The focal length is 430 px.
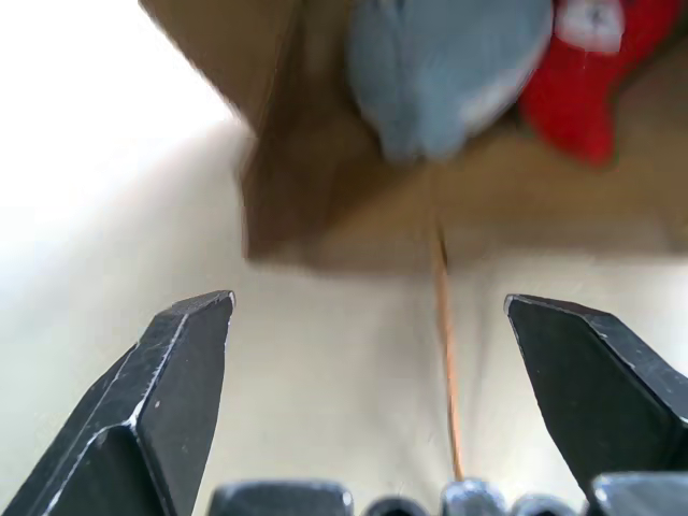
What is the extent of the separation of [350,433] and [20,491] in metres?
0.10

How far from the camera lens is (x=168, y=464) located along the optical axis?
62mm

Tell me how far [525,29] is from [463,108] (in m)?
0.03

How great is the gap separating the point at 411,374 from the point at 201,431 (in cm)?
8.5

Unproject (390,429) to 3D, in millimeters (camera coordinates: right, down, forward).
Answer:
(17, 56, 138)

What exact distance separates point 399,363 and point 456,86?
9.6 centimetres

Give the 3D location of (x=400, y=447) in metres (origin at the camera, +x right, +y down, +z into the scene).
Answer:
(0.020, 0.061, 0.135)

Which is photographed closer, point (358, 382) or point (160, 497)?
point (160, 497)

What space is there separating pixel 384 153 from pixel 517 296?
86mm

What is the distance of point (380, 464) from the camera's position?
0.440 feet

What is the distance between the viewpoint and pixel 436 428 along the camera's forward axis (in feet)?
0.44

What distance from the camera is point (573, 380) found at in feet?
0.26

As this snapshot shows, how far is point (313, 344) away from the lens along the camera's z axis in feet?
0.50

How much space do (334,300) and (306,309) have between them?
0.43 inches

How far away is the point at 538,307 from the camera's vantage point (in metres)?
0.09

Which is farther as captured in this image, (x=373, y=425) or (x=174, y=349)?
(x=373, y=425)

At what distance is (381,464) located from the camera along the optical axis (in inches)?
5.28

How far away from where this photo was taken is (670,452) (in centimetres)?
5.8

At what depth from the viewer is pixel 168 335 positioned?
0.07 meters

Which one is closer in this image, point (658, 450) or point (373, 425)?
point (658, 450)

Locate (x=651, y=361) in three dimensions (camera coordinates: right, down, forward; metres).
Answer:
(0.049, 0.016, 0.066)
